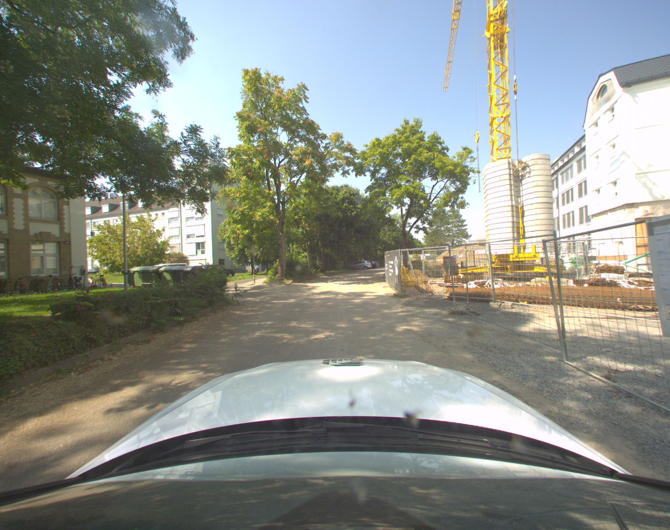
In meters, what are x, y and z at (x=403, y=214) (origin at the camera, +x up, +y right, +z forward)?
(4.41, 5.79, 22.72)

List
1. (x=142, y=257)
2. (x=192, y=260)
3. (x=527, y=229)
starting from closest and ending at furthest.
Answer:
(x=527, y=229) → (x=142, y=257) → (x=192, y=260)

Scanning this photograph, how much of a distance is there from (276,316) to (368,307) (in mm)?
3014

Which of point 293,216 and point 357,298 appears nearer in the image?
point 357,298

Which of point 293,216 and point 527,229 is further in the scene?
point 293,216

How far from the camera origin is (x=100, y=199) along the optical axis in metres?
6.66

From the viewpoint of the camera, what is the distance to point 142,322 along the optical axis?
524 cm

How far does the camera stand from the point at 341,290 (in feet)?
43.9

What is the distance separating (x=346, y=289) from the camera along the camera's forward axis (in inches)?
550

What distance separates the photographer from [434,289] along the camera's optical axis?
488 inches

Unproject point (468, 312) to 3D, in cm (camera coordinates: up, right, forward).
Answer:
(-134, 359, 698)

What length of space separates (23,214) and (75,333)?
1966cm

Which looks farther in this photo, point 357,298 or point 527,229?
point 527,229

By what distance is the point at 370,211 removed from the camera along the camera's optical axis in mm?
18128

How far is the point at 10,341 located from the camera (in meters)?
3.10

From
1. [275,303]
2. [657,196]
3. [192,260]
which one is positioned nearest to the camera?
[275,303]

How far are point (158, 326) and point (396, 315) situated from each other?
5.70 metres

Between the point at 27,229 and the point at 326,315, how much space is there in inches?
823

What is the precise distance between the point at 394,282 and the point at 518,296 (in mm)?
4999

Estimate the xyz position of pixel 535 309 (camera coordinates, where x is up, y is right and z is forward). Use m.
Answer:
(-1.33, 5.77, 7.39)

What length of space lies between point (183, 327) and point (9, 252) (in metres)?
18.4

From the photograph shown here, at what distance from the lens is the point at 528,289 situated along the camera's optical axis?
29.7 feet

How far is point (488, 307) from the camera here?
776 cm
